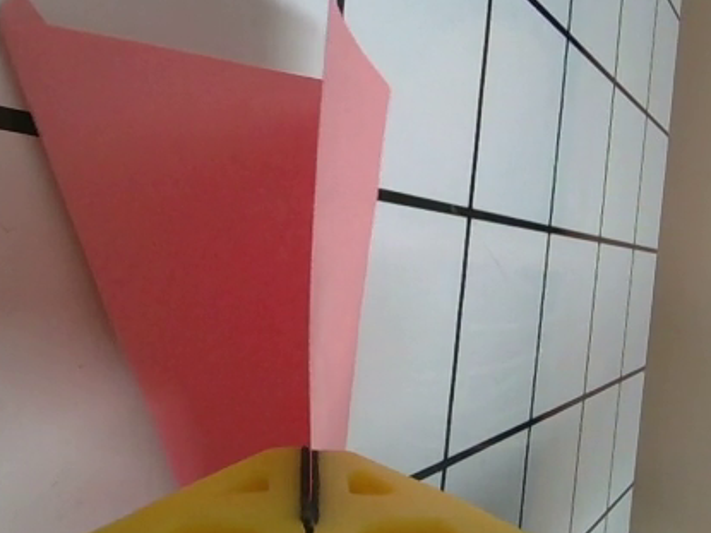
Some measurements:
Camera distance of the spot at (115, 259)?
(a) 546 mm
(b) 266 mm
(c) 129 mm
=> c
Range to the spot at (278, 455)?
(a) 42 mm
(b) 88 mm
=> b
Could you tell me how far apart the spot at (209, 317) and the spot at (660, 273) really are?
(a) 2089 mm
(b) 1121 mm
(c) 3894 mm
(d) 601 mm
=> d
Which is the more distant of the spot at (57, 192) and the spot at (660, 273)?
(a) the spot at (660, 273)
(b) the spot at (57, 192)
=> a
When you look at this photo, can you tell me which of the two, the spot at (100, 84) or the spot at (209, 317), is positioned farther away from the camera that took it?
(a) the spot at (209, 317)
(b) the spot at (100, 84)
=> a
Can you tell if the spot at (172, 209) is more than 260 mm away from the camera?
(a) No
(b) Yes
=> a
